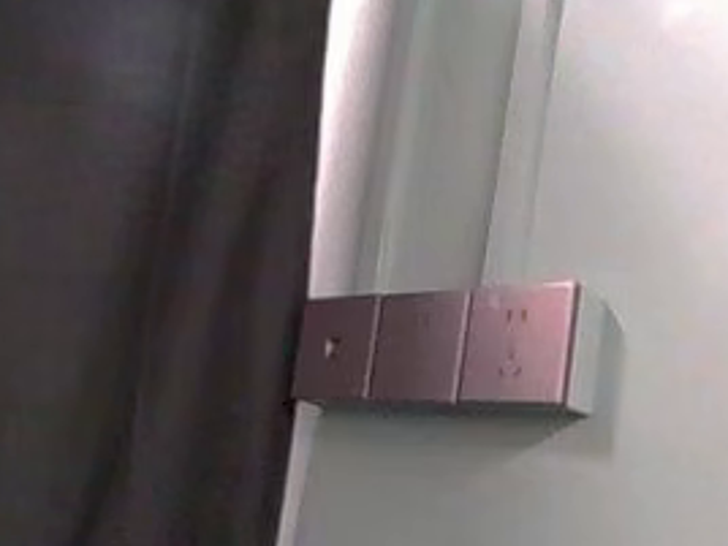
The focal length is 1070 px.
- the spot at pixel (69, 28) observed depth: 86cm
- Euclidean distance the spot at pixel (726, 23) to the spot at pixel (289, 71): 38cm
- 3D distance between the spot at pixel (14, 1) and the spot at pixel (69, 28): 5cm
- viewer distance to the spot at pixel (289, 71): 98cm
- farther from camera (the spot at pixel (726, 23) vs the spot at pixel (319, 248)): the spot at pixel (319, 248)
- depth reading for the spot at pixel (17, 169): 82cm
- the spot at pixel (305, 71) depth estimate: 99cm
